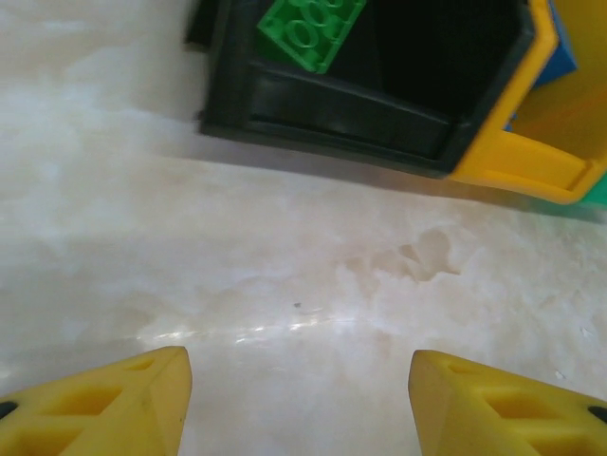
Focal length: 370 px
(1) Camera-to-black bin located at (x=322, y=106) range? Report lengths in millimetres. Reply in plain English.
Solution: Looks like 136 mm.
(2) how far is the black bin located at (x=322, y=106) from the table located at (x=285, y=266) in real life
Report lengths in millimetres. Reply in plain English.
Solution: Straight line: 65 mm.
(3) Report the depth value at pixel (x=358, y=170). Report lengths in millimetres. Reply in plain English.
Solution: Its depth is about 190 mm.
(4) Find which of pixel (x=581, y=100) and the table located at (x=285, y=266) lies farther from the camera. Reply in plain English.
Solution: Farther: pixel (x=581, y=100)
(5) Does the gap between the lens and pixel (x=127, y=52) exceed 80 mm? Reply YES or NO.
Solution: YES
